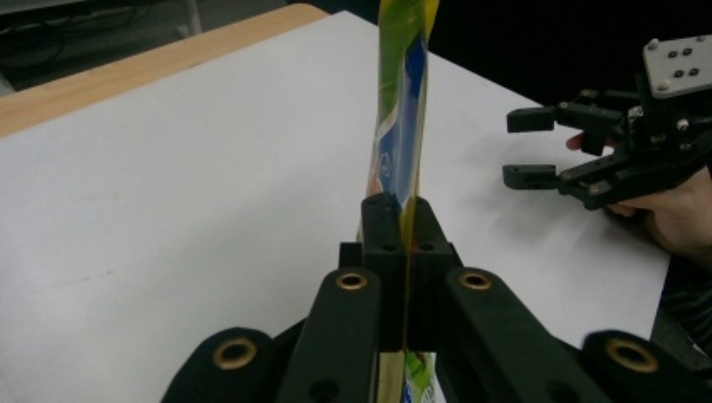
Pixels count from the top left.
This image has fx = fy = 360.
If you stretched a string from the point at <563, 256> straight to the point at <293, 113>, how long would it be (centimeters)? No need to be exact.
29

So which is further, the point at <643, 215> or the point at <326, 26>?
point at <326, 26>

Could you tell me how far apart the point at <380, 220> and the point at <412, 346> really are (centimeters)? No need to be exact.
3

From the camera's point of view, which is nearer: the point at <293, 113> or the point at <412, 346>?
point at <412, 346>

